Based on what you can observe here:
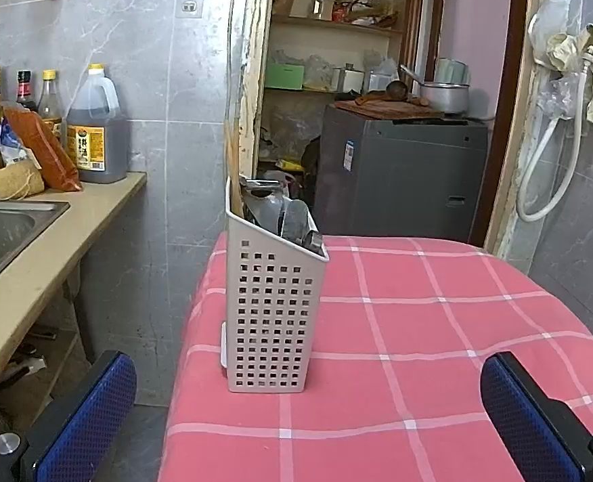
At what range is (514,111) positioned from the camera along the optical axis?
977 millimetres

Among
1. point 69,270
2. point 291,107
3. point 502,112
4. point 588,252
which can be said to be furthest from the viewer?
point 291,107

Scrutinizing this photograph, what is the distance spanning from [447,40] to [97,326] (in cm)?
186.1

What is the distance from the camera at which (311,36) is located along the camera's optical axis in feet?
6.798

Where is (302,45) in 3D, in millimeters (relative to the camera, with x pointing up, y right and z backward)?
(1055, 29, -2088)

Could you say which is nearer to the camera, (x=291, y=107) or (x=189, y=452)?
(x=189, y=452)

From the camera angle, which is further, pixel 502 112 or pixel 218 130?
pixel 502 112

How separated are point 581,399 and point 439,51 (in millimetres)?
1887

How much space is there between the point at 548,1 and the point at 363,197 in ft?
2.822

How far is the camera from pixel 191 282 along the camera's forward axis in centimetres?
103.2

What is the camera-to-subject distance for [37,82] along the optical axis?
0.788 meters

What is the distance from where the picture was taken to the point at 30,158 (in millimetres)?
689

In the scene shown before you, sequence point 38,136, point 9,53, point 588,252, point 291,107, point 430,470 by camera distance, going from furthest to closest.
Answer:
point 291,107 > point 588,252 > point 9,53 > point 38,136 > point 430,470

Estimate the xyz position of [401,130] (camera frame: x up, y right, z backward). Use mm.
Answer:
(360, 341, -1297)

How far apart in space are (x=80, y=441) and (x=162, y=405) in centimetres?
126.4

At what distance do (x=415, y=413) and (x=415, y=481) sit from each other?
3.15 inches

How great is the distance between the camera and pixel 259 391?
351 millimetres

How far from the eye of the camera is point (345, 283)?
536 millimetres

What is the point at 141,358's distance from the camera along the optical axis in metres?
1.112

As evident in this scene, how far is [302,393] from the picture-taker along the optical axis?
35.5 centimetres

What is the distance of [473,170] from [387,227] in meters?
0.382

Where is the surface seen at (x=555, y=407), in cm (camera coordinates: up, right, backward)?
(-3.8, 5.8, -7.6)

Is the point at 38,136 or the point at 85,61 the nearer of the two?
the point at 38,136
